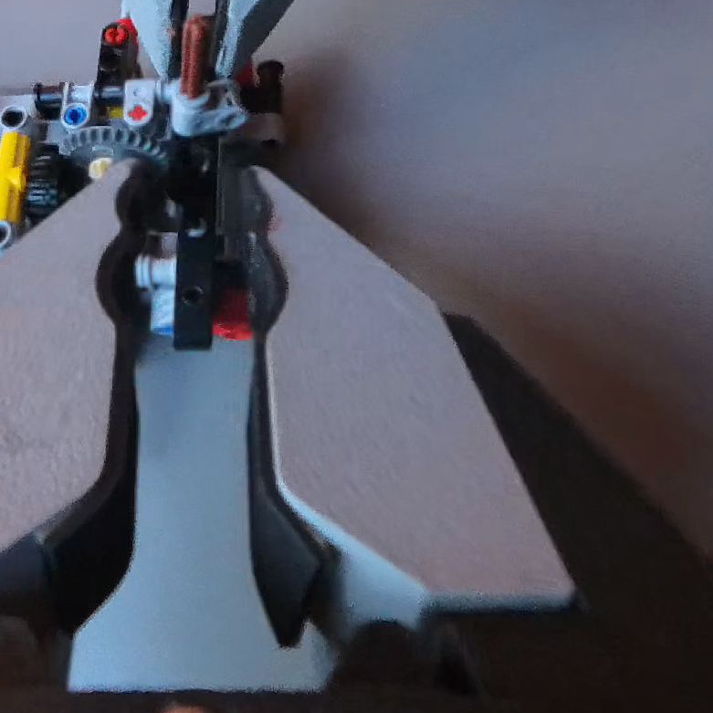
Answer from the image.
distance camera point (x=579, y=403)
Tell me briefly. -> Maybe 18.3cm.
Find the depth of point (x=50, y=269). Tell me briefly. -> Somewhere near 9.5cm.
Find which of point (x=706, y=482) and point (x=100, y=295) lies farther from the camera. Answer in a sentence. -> I think point (x=706, y=482).
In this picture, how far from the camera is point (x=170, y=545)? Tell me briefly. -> Somewhere near 16.9cm.
